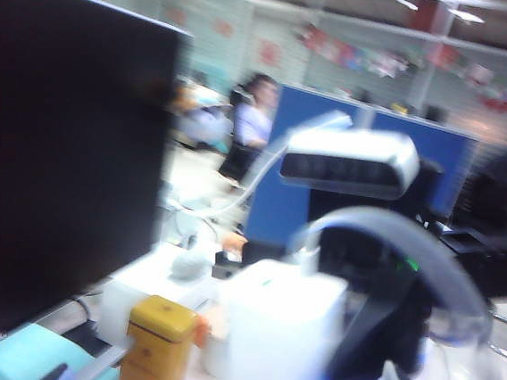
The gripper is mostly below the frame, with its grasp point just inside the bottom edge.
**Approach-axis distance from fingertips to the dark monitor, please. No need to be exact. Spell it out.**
thirty-one centimetres

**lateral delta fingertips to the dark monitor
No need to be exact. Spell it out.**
left by seventeen centimetres

